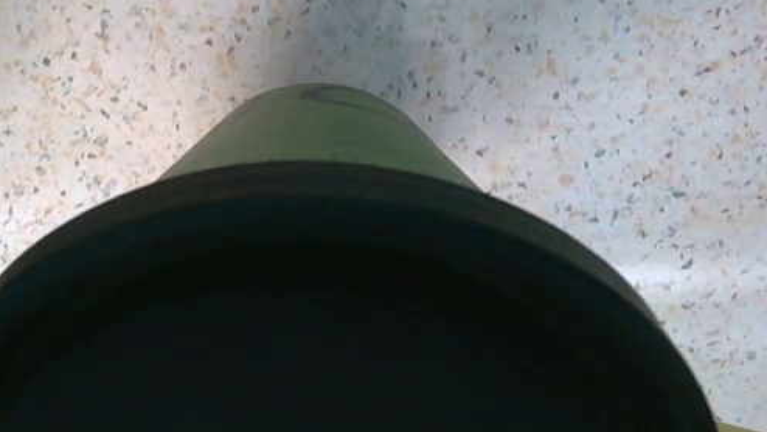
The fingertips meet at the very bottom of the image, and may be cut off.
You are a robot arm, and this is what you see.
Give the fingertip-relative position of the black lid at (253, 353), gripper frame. Left by 0.5 cm / up by 3.8 cm / back by 2.8 cm
